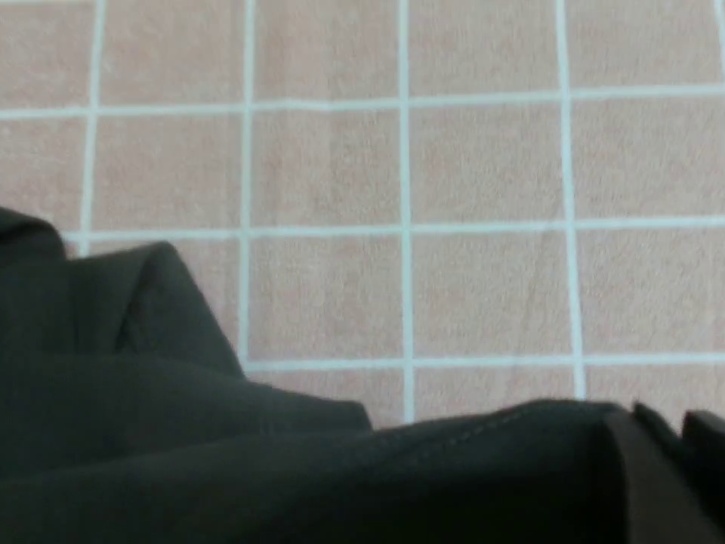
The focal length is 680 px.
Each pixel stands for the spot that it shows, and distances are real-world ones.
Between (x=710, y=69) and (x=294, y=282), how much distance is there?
0.128 m

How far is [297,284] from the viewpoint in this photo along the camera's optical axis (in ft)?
0.625

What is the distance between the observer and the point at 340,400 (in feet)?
0.620

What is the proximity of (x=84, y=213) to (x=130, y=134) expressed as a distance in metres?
0.026

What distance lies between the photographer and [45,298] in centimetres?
19.6

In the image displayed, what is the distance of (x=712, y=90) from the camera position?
0.603 ft

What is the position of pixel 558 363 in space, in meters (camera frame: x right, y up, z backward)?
(0.053, -0.025, -0.181)

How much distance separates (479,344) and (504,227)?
0.033 metres

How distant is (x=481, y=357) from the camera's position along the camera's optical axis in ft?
0.600

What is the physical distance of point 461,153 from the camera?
0.190 m

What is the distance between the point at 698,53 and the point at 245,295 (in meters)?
0.142

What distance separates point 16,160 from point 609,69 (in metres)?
0.169

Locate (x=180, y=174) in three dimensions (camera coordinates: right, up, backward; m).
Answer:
(-0.051, 0.027, -0.197)

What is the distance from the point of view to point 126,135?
20.0cm

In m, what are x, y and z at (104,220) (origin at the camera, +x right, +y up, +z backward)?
(-0.072, 0.014, -0.198)

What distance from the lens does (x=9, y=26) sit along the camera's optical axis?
0.210 metres

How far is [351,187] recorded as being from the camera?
19.3cm
